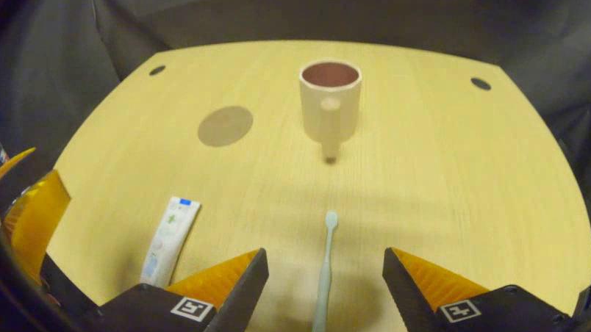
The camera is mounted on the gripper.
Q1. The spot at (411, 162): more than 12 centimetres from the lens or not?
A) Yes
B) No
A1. A

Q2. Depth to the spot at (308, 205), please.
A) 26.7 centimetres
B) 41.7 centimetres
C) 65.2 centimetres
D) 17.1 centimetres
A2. A

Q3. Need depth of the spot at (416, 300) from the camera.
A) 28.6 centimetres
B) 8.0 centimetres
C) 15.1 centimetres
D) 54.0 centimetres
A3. B

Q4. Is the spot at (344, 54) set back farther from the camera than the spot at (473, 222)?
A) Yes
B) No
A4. A

